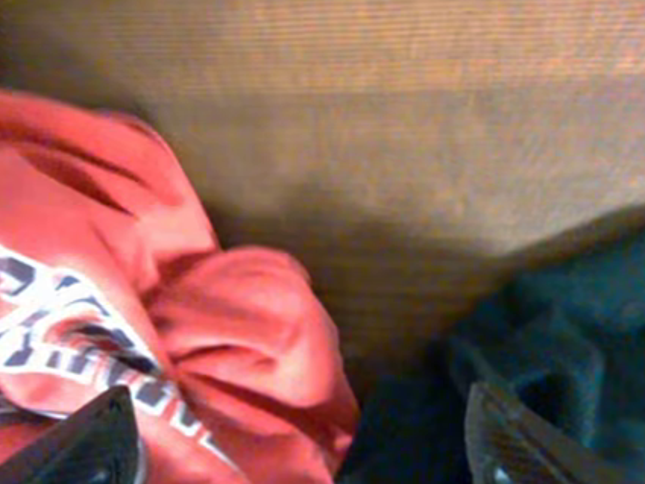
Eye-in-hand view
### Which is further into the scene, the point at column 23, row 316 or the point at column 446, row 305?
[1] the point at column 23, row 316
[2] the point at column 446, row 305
[2]

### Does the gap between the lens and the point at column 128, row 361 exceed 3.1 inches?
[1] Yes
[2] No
[1]

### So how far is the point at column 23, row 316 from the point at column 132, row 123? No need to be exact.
3 inches

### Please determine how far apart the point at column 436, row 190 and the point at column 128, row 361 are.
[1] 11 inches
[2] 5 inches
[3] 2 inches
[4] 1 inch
[2]

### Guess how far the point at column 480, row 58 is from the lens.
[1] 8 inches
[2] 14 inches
[1]

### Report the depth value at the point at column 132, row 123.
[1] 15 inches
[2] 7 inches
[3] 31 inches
[2]

